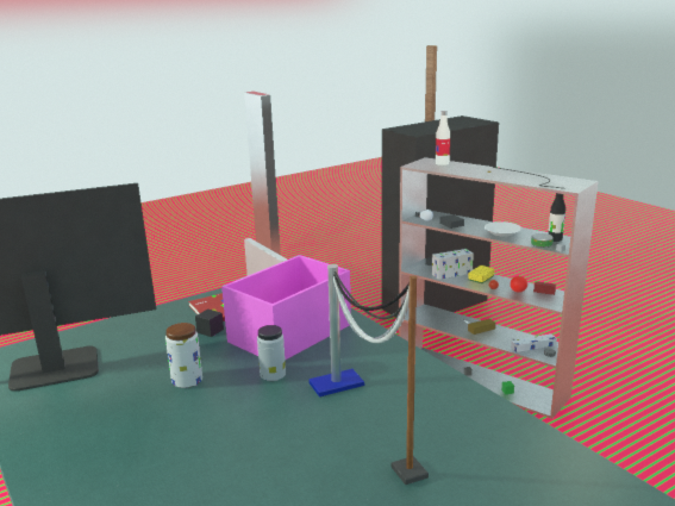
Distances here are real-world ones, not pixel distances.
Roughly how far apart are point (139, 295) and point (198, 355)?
25.8cm

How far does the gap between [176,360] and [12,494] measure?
46.9 cm

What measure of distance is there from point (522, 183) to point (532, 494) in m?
1.69

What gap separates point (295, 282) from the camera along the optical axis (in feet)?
6.81

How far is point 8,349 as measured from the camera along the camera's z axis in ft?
6.29

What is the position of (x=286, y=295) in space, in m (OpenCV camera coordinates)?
(-0.153, 0.129, 2.057)

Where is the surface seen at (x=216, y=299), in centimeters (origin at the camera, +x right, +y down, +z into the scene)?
(-38.2, 14.7, 216.4)

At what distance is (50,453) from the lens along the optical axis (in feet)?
4.81

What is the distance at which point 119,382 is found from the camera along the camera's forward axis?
5.686 ft

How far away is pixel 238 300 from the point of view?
183.2 centimetres

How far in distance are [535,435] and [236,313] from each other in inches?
32.48

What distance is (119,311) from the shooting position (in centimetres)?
181.2

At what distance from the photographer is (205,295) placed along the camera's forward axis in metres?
2.23

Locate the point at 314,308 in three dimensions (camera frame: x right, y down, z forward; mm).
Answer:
(-62, 153, 1869)

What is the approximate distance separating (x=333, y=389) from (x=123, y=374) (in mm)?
560

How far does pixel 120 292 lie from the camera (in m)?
1.80

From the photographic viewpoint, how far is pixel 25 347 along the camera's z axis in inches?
75.88
